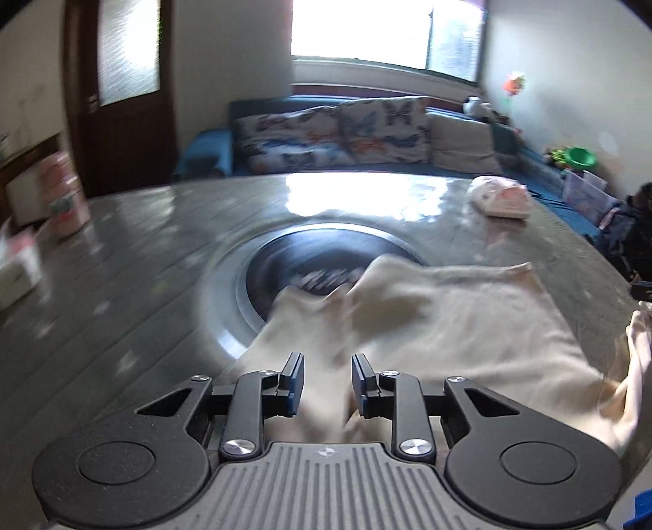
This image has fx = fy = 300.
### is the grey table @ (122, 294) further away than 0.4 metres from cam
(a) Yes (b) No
(b)

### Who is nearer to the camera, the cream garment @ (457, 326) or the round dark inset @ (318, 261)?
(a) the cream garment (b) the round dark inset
(a)

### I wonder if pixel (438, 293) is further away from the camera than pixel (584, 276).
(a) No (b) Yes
(a)

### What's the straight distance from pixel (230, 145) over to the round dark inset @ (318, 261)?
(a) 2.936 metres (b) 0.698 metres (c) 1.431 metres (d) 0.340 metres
(c)

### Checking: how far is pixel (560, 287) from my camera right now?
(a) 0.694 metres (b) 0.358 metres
(b)

